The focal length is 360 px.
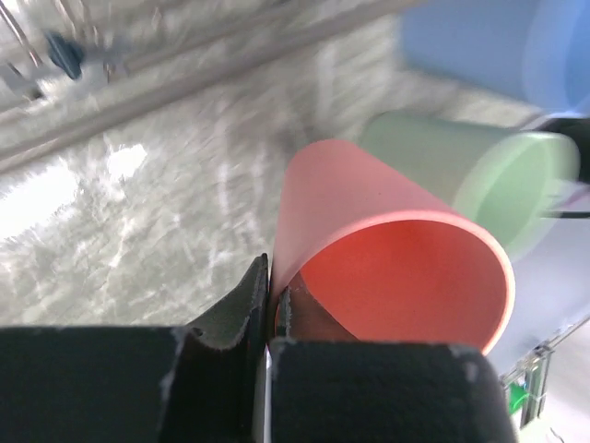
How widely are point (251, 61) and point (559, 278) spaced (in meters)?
0.63

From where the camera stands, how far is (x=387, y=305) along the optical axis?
0.17m

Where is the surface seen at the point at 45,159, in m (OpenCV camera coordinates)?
(-0.147, -0.038, 0.211)

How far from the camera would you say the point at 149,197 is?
0.25 meters

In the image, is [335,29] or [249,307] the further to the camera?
[335,29]

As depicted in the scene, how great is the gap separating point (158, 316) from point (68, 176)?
130 mm

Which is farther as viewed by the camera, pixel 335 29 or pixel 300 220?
pixel 335 29

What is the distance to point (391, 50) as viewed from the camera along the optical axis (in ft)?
0.92

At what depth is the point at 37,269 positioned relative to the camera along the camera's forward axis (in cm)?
23.6

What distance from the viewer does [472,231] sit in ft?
0.34

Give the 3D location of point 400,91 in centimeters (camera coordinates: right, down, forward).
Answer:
(8.9, -11.0, 30.0)

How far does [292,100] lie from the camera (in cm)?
26.3

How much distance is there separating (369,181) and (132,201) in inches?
7.01

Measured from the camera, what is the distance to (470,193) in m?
0.20

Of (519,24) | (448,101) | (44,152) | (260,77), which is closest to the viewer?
(519,24)

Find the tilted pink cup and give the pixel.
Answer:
(369, 232)

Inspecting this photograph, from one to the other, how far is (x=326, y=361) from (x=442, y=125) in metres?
0.24

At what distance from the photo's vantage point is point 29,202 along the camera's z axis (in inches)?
8.56
